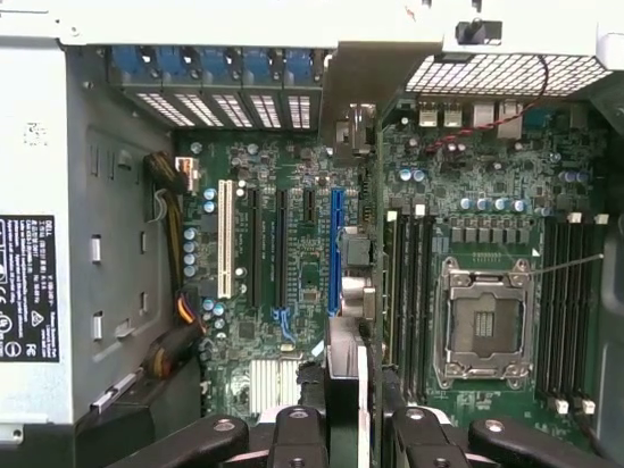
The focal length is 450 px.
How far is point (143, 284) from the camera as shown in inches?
11.20

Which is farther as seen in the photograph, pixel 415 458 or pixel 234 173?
pixel 234 173

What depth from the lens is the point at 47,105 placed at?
192 mm

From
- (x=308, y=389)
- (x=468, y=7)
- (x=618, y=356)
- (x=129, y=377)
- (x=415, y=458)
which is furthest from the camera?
(x=468, y=7)

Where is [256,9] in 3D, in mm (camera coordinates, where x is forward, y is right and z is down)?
(186, -23, -92)

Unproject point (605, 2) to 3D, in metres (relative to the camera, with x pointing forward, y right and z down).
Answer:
(0.354, 0.233, -0.184)

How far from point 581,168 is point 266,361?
0.28m

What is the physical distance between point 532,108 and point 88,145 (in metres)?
0.29

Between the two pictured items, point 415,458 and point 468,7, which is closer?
point 415,458

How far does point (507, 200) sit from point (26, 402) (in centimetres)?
32.5

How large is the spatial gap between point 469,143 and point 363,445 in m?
0.27

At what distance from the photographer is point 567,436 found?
13.43 inches

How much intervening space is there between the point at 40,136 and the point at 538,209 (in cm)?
32.3

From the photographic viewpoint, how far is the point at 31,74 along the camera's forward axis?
19.2 cm

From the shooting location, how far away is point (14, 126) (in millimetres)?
192

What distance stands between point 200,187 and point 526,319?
0.879ft

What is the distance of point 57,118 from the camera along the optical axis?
7.59 inches

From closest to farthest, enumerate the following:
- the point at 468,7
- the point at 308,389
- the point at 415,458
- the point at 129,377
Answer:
the point at 415,458, the point at 308,389, the point at 129,377, the point at 468,7

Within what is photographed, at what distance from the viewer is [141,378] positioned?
26.5cm

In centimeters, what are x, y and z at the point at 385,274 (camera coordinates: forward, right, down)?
(33.3, 5.5, 3.0)

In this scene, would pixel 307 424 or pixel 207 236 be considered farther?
pixel 207 236

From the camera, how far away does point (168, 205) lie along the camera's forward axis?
31.2 cm

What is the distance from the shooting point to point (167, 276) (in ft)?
1.07
